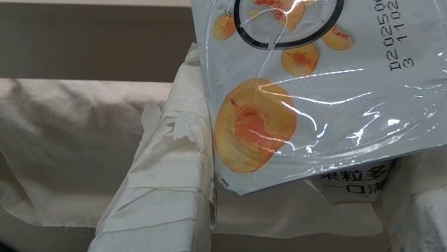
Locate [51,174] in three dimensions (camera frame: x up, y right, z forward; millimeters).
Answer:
(-84, -299, 739)

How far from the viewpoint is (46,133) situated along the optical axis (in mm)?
694

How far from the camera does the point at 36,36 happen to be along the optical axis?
33.2cm

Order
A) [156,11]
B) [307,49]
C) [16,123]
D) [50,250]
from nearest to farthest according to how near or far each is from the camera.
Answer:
[307,49], [156,11], [16,123], [50,250]

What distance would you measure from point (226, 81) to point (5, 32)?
29.7 centimetres

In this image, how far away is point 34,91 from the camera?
663 millimetres

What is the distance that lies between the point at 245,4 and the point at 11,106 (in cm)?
66.2

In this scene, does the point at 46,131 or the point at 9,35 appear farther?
the point at 46,131

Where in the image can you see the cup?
(332, 56)

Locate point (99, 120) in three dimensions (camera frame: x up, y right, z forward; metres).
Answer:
(0.009, -0.196, 0.666)

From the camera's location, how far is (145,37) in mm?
320

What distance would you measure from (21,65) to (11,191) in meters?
0.452

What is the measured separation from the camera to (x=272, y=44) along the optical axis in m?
0.098

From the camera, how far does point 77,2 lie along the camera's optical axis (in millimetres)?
298

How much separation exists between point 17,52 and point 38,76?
3.7cm

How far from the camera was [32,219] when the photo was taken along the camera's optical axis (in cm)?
73.6

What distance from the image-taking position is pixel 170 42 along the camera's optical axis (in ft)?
1.055
